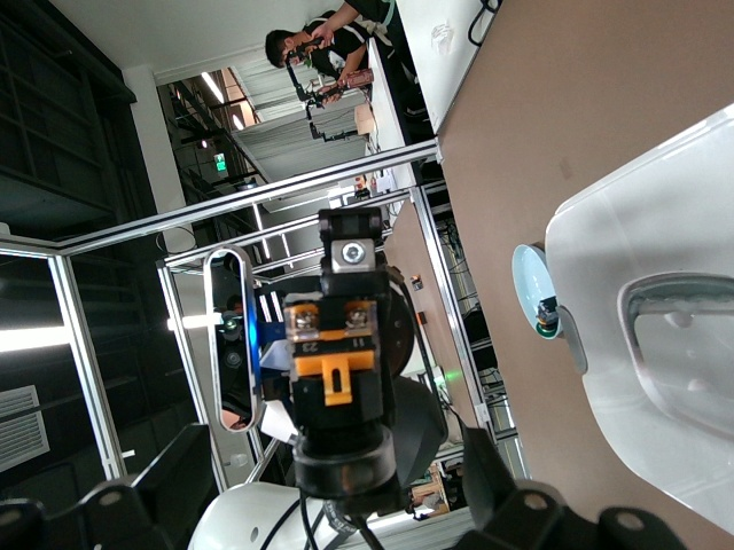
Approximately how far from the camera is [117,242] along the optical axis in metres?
1.286

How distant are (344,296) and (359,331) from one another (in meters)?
0.013

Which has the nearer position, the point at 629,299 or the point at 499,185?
the point at 629,299

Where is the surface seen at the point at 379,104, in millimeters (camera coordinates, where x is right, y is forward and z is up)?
(50, 2413, 938)

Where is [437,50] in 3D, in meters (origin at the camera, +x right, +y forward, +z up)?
(0.164, 1.069, 0.548)

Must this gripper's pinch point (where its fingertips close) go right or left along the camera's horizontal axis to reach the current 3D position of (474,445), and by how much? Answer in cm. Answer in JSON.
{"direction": "right", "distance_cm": 4.2}

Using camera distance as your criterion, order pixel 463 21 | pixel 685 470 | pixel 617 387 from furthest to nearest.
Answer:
pixel 463 21 > pixel 617 387 > pixel 685 470

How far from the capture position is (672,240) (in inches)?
9.59

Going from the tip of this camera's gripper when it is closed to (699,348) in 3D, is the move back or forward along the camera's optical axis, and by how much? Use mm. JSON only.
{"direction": "forward", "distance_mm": 81}

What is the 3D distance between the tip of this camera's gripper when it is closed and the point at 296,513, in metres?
0.364

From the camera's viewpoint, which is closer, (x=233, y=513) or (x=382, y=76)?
(x=233, y=513)

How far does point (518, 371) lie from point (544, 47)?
791 millimetres

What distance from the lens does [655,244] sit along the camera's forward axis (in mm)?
258

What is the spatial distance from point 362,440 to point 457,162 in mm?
1122

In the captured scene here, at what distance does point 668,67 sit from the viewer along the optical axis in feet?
1.351

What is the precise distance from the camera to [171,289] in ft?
6.776

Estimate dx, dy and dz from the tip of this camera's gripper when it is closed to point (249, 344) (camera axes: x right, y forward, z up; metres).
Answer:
(-0.069, 0.131, 0.015)

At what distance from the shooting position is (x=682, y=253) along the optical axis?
9.38 inches

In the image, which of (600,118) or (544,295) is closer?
(600,118)

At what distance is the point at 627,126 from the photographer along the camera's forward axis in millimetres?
489

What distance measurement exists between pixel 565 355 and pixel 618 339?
543 mm

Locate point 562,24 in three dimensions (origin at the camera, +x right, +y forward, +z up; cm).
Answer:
(24.4, 55.6, 31.9)

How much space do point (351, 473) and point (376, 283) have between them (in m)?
0.064

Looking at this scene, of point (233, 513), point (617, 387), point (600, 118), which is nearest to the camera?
point (617, 387)

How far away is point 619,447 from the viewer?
36.0cm

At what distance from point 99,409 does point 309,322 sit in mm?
1395

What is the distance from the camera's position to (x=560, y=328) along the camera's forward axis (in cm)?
76.4
